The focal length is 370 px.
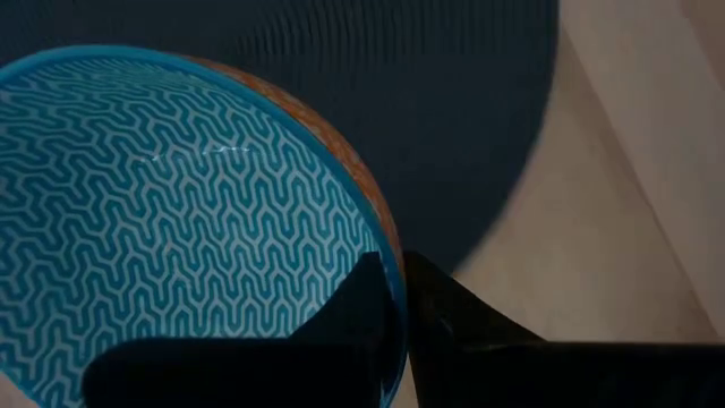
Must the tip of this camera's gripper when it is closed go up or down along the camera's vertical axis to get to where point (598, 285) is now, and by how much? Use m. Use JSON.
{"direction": "down", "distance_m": 0.021}

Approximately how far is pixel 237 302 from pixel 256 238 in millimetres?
26

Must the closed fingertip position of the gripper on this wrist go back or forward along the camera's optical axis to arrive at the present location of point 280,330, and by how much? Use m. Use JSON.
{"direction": "forward", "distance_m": 0.024}

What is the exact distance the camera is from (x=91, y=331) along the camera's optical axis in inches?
4.96

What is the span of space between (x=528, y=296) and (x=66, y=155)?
0.210 m

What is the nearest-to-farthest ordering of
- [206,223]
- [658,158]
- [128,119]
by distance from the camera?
[128,119] → [206,223] → [658,158]

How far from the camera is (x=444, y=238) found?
203 millimetres

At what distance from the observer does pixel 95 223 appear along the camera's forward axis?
0.124m

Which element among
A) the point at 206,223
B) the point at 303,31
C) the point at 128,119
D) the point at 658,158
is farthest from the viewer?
the point at 303,31

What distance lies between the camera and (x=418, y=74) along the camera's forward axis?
19.7 centimetres

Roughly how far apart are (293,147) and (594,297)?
174mm

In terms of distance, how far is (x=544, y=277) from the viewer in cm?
19.4

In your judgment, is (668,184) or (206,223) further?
(668,184)

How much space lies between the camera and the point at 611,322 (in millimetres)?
189

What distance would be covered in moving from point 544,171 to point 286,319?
14.7 centimetres

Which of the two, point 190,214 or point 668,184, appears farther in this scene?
point 668,184

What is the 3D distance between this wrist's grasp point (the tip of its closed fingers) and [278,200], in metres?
0.047

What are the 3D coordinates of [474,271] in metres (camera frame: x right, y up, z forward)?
(0.060, -0.035, 0.201)

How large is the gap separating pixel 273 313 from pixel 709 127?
21.5 cm

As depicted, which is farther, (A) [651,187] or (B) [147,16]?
(B) [147,16]

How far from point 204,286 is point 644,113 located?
0.214m

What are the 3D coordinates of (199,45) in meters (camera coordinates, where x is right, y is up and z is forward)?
(-0.101, 0.099, 0.223)

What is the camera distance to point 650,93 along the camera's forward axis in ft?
0.579

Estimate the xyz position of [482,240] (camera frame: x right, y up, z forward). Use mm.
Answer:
(63, -18, 199)

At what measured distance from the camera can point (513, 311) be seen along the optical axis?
19.9 cm

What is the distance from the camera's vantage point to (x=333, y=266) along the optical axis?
0.123 m

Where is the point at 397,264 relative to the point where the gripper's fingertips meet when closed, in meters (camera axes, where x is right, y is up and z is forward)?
(-0.003, 0.006, -0.024)
